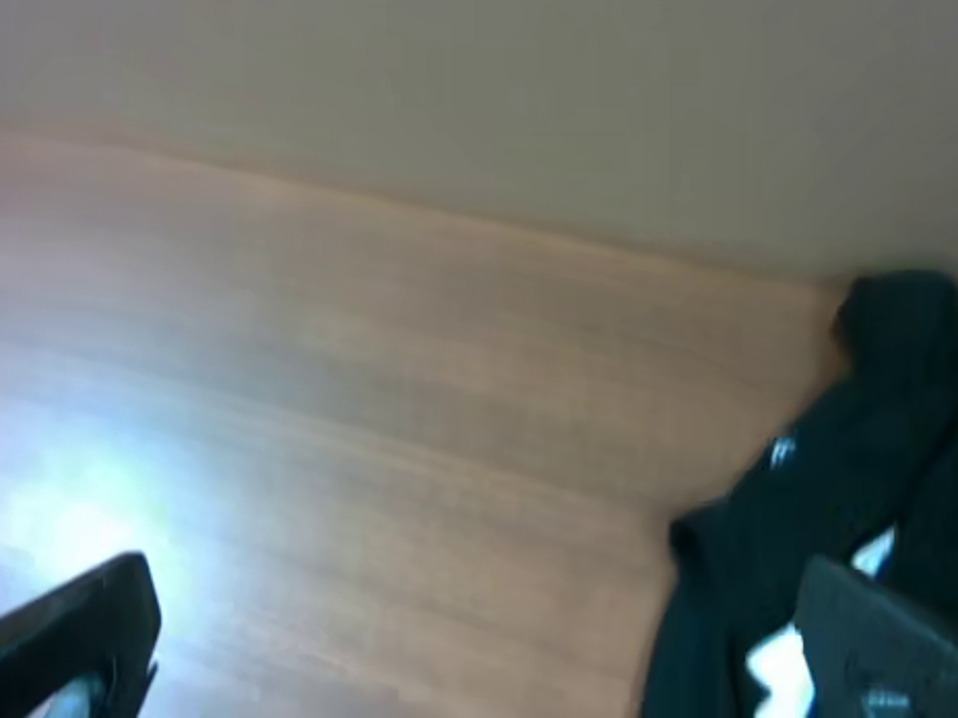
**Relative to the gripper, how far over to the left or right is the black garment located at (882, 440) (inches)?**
The sideways correction needed to align the end effector with the black garment located at (882, 440) is 9in to the right.

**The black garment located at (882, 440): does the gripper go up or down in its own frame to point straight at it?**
For pointing at the black garment located at (882, 440), the required vertical shift in gripper coordinates is down.

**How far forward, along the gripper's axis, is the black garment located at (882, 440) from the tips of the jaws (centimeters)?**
Ignoring sideways offset, the black garment located at (882, 440) is ahead of the fingertips along the gripper's axis by 28cm.

